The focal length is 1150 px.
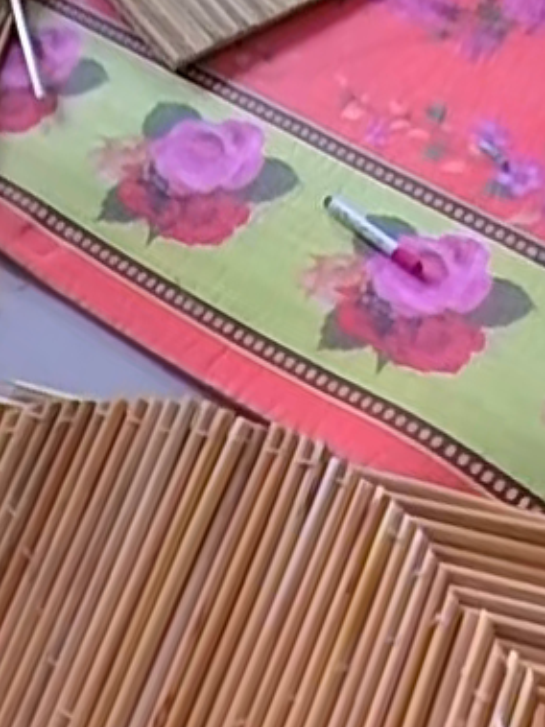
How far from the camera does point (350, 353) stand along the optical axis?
876 millimetres

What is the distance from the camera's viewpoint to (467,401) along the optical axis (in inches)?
32.09

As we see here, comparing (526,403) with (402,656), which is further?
(526,403)

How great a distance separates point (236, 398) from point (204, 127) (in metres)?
0.284

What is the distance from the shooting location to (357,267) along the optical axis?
93.3 cm

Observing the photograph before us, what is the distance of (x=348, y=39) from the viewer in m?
1.083

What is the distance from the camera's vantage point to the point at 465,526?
0.469 metres

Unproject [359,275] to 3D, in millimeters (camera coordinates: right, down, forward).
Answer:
(70, -70, 928)

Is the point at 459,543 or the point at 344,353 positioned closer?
the point at 459,543

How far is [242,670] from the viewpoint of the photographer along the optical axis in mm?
441

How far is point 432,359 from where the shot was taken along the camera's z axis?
872 millimetres

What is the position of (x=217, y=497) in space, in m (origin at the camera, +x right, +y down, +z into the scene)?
(-0.023, 0.056, 0.476)

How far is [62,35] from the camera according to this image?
112.0 cm

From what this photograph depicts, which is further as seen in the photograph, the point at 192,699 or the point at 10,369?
the point at 10,369

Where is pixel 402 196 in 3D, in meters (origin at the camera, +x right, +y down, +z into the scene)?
(0.108, -0.138, 0.971)

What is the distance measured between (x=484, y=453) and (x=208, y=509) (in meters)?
0.380

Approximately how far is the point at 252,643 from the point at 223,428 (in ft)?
0.304

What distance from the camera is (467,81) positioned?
103.4cm

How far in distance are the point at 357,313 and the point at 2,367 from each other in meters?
0.282

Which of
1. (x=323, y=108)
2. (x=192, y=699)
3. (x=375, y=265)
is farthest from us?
(x=323, y=108)

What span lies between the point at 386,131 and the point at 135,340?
300mm

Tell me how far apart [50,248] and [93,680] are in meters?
0.574

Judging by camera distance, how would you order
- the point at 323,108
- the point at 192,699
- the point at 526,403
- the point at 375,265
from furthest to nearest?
the point at 323,108 > the point at 375,265 > the point at 526,403 > the point at 192,699
